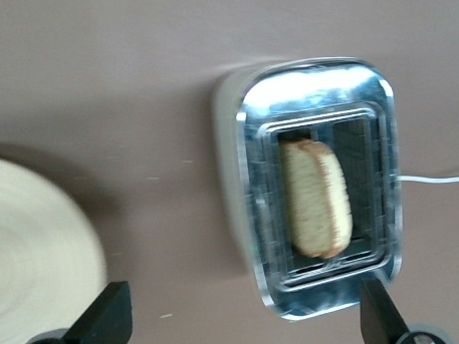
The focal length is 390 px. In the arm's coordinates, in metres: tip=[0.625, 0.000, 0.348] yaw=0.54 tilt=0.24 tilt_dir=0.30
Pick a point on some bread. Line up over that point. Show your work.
Bread: pixel (316, 200)
Where the gripper would land: (195, 147)
Offset right in the image ~ 0.090 m
Offset up in the image ~ -0.017 m
Image right, in the arm's axes = (cos(yaw), sin(yaw)) = (cos(0.54), sin(0.54)) = (0.858, 0.514)
Image up, in the arm's axes = (-sin(yaw), cos(yaw)) = (-0.514, 0.858)
Move = offset right * image right + offset up * image up = 0.090 * (0.858, 0.514) + (-0.017) * (-0.514, 0.858) = (0.086, 0.032) m
New position = tip + move = (0.625, 0.000) + (0.086, 0.032) = (0.711, 0.032) m
Distance to move = sqrt(0.086**2 + 0.032**2) = 0.092 m
Already lined up (within 0.02 m)? 0.092 >= 0.02, so no
